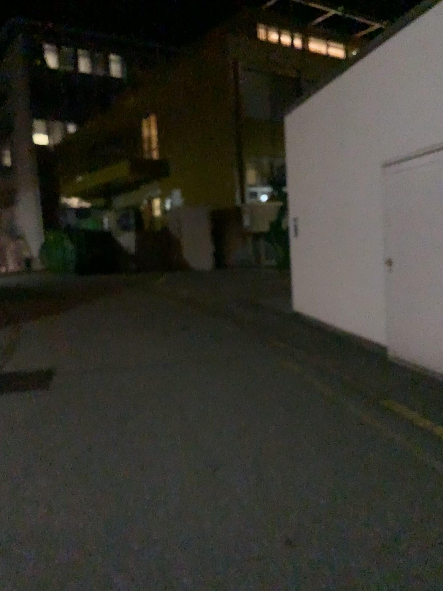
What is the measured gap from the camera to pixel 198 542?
7.91 ft

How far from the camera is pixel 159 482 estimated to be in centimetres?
299

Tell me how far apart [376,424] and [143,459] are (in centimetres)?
176

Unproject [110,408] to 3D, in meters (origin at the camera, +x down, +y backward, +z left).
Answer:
(1.01, -4.24, 0.93)

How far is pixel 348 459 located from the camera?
3.24 m

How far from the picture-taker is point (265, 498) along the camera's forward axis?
2783 millimetres

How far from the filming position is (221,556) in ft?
7.58

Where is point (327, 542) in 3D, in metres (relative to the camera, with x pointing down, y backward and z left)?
(1.21, -2.38, -0.51)

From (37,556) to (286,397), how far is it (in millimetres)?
2580

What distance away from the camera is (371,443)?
348 cm

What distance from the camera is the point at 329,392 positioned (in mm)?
4543

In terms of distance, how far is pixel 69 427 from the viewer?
386 centimetres

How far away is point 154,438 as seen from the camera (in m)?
3.62

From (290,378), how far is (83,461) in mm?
2349

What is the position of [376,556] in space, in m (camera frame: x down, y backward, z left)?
(1.22, -2.28, -0.71)
